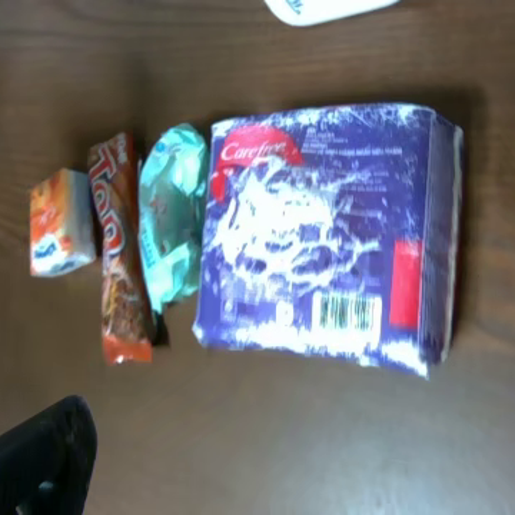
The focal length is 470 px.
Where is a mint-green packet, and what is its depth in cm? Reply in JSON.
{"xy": [170, 179], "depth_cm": 29.1}
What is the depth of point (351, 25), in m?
0.290
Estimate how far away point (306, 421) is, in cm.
26.9
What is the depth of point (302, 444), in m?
0.269
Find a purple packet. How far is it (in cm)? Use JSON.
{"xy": [331, 241], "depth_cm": 20.8}
